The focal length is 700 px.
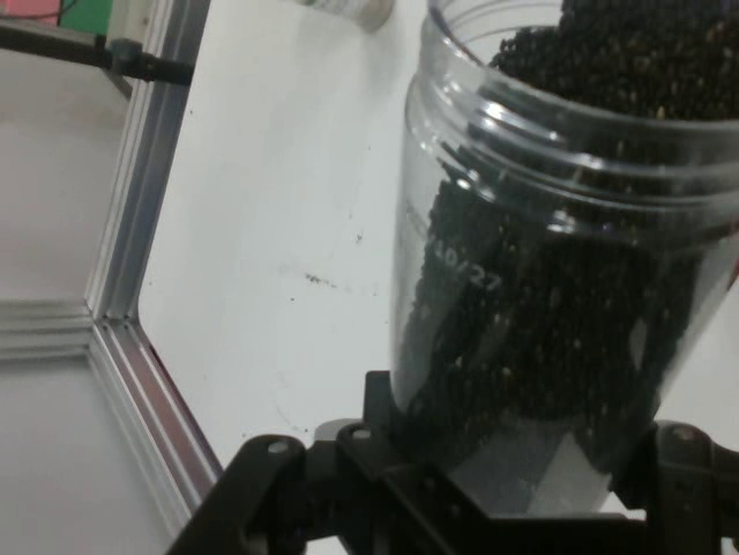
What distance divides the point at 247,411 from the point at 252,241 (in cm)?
14.6

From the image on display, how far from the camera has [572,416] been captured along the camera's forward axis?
127mm

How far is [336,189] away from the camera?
0.505 meters

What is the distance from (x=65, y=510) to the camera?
0.775 m

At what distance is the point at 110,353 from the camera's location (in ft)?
3.139

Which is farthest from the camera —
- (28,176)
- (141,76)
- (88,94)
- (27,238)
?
(88,94)

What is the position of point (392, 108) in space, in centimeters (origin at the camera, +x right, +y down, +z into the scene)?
(1.5, -11.1, 45.9)

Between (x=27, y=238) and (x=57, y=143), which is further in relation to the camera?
(x=57, y=143)

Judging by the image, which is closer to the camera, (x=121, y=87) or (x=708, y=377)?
(x=708, y=377)

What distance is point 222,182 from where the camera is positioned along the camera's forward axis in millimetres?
638

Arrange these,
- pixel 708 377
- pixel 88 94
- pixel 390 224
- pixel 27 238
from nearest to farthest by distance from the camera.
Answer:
pixel 708 377 → pixel 390 224 → pixel 27 238 → pixel 88 94

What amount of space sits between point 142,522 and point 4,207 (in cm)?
78.1

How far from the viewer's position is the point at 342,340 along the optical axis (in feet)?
1.632

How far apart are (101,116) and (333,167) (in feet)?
5.453

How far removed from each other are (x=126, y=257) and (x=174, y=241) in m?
0.291

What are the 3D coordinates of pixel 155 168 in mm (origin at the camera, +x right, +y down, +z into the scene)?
(-283, -144, 927)

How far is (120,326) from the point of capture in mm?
1011

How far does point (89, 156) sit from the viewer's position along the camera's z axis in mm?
1671

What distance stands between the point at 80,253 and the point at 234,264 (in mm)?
779

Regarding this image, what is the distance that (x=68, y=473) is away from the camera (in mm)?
822

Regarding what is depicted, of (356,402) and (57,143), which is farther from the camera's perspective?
(57,143)

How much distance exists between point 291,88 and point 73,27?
7.209 feet

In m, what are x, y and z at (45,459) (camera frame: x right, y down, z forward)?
(-0.380, 0.214, 0.827)
